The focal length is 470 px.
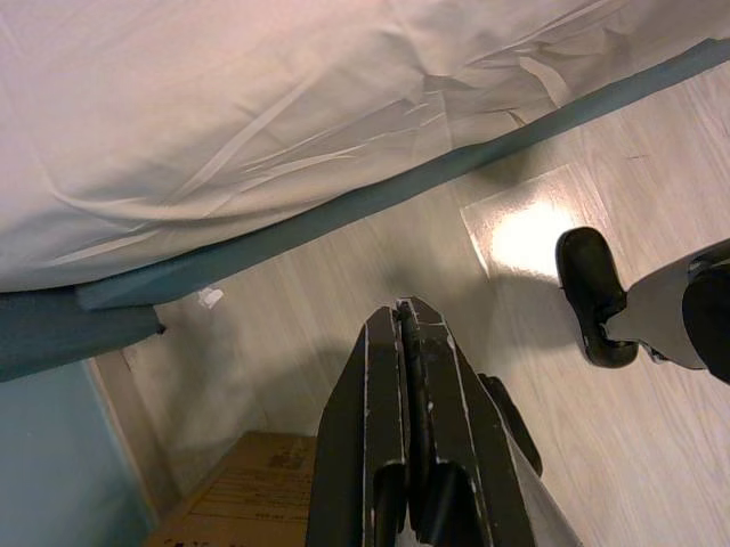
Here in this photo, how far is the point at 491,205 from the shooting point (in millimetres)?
652

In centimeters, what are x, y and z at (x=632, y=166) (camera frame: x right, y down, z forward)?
(36.1, -14.3, 63.4)

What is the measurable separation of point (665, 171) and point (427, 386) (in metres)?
0.702

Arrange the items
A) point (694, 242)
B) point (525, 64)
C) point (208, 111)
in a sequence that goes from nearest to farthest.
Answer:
1. point (208, 111)
2. point (525, 64)
3. point (694, 242)

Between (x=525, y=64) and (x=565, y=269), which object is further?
(x=565, y=269)

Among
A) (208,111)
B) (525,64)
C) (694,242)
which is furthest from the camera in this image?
(694,242)

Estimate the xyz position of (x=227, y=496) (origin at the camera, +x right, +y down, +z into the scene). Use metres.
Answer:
(-0.158, 0.253, 0.520)

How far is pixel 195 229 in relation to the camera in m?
0.394

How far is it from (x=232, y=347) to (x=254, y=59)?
0.523 metres

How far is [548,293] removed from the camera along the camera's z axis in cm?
65.4

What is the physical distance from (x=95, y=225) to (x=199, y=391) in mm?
451

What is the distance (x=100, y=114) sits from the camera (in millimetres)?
293

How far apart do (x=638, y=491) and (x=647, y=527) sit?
0.054 metres

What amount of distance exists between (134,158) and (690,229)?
0.682 metres

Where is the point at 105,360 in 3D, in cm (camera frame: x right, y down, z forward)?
(-40.6, 13.8, 71.5)

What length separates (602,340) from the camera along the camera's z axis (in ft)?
2.025

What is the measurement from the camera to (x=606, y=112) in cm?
61.1

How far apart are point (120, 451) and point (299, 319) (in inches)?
13.29

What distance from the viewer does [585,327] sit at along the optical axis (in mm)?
633

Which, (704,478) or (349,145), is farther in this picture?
(704,478)

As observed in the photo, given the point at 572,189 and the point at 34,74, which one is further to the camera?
the point at 572,189

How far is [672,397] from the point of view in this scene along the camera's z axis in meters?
0.642

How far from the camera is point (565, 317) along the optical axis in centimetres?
65.4
